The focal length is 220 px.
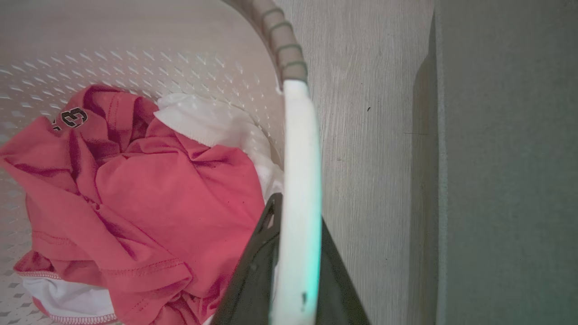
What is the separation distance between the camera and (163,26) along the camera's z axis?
12.6 centimetres

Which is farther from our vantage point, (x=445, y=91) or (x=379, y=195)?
(x=379, y=195)

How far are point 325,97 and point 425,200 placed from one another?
0.224 metres

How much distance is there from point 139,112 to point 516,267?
29.3 cm

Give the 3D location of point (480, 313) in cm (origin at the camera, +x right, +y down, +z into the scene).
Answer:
(13.9, 11.0, 15.3)

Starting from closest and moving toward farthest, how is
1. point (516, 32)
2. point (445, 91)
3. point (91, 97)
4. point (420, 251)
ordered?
1. point (516, 32)
2. point (91, 97)
3. point (445, 91)
4. point (420, 251)

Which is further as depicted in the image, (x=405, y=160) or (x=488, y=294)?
(x=405, y=160)

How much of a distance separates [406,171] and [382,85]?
0.149 m

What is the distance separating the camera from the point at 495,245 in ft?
0.481

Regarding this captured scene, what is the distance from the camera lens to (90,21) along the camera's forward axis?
0.127 meters

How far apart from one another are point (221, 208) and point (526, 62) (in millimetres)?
223

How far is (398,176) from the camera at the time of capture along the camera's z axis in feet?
1.116

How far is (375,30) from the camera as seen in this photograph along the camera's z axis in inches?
15.79

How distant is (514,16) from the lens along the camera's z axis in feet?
0.464

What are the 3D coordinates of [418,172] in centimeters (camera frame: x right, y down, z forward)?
(19.8, 1.8, 33.6)

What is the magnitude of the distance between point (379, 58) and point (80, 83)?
16.11 inches

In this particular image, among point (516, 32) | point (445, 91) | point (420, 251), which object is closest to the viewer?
point (516, 32)

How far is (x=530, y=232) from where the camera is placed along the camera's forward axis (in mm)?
124

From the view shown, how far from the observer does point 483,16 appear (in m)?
0.169

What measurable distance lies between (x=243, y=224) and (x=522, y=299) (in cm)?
17.9

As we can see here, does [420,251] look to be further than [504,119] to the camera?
Yes

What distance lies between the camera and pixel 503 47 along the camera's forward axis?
0.150m

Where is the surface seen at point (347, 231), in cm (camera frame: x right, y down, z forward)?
(8.8, 10.6, 33.1)
